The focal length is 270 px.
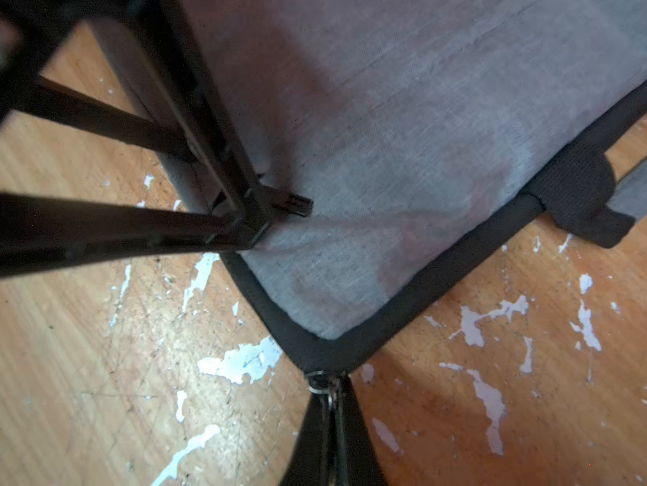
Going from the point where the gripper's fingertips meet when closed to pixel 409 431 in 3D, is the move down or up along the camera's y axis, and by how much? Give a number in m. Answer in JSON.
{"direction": "down", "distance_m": 0.024}

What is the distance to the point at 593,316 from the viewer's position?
0.124 meters

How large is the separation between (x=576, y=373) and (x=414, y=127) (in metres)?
0.126

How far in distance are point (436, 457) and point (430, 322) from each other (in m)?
0.050

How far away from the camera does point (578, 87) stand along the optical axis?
0.125m

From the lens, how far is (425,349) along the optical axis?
12.2cm

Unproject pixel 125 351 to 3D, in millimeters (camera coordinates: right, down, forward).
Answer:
(-87, 44, 124)

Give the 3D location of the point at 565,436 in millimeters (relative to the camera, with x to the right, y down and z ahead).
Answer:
(103, 76, 112)

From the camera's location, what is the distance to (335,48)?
0.420 feet

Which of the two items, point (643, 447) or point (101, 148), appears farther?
point (101, 148)

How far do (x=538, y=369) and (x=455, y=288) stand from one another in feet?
0.157

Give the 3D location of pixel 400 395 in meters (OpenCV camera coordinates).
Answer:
(0.033, 0.061, 0.117)

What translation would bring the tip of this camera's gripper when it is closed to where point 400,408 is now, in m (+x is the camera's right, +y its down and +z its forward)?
(0.029, 0.017, 0.020)

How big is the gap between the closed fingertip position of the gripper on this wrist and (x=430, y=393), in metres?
0.048

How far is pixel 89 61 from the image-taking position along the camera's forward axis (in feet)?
0.548

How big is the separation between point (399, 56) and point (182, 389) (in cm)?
17.0

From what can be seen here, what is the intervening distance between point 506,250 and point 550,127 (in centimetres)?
5.8

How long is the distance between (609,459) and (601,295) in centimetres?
6.5

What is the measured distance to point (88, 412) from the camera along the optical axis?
0.118m

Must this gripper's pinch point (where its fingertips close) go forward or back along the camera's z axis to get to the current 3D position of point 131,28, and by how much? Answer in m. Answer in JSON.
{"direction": "back", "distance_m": 0.042}

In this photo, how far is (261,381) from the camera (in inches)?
4.69

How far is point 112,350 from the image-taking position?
0.124 meters

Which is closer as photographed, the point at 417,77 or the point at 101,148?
the point at 417,77

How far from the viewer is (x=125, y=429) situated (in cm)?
11.6
